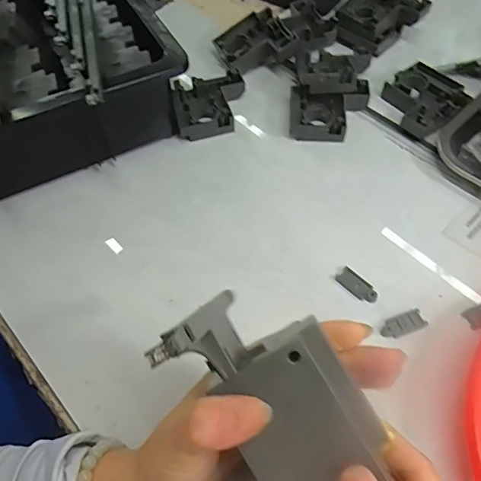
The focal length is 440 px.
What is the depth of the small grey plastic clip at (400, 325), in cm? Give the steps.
Opposite edges: (379, 333), (422, 317)
Physical size ≈ 3.5 cm
Size in the image = √((422 − 379)² + (333 − 317)²) = 46 px
Depth = focal length × physical size / size in the image = 440 × 3.5 / 46 = 33.5 cm
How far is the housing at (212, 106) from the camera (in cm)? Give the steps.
Opposite edges: (171, 91), (244, 91)
Physical size ≈ 7.7 cm
Size in the image = 244 − 171 = 73 px
Depth = focal length × physical size / size in the image = 440 × 7.7 / 73 = 46.4 cm
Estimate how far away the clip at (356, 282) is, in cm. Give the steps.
Opposite edges: (338, 272), (375, 301)
Physical size ≈ 3.9 cm
Size in the image = √((375 − 338)² + (301 − 272)²) = 47 px
Depth = focal length × physical size / size in the image = 440 × 3.9 / 47 = 36.5 cm
